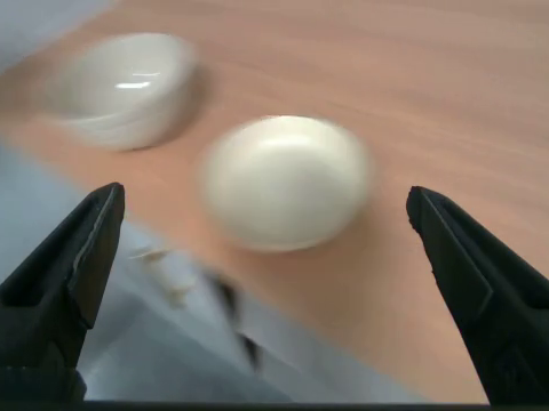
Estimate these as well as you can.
Could a parallel gripper set to 20 centimeters close around the dish? Return a boolean.
Answer:
true
What depth would a depth sensor at the camera report for the bowl in centimeters? Tell me briefly.
Answer:
Depth: 42.1 centimeters.
